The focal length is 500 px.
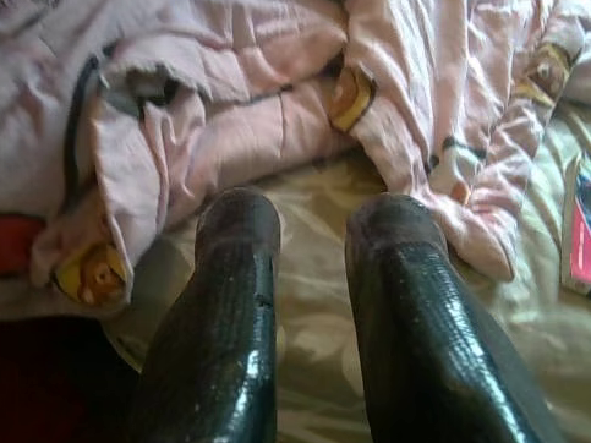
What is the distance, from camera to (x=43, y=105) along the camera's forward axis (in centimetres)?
33.1

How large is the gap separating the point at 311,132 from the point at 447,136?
116 mm

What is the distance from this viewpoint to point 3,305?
0.362 m

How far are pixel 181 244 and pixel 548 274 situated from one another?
0.280 m

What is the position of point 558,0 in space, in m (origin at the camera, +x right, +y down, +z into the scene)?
(0.275, -0.231, 0.512)

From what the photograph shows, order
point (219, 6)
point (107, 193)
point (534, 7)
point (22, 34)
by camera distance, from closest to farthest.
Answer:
point (107, 193)
point (22, 34)
point (219, 6)
point (534, 7)

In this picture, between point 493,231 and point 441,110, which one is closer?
point 493,231

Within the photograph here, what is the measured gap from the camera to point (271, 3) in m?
0.449

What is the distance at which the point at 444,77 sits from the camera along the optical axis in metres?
0.440

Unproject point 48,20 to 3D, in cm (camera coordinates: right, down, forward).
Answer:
(-19.2, -15.6, 36.7)

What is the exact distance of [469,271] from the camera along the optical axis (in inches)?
14.66

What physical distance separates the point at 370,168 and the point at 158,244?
18.5 cm

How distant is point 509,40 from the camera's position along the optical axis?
0.482m

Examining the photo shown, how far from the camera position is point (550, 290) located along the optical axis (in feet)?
1.247

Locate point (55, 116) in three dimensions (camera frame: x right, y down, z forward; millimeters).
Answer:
(-165, -72, 330)

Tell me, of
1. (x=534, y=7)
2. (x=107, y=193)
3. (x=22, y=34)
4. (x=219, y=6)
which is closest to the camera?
(x=107, y=193)

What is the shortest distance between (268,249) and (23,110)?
0.319m

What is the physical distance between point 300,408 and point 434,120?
26.1 cm

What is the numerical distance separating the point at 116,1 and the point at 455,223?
32.0 centimetres

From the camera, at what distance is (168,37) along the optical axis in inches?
14.37

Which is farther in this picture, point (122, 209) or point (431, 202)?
point (431, 202)

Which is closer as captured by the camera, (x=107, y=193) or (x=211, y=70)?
(x=107, y=193)

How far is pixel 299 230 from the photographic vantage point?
378 mm
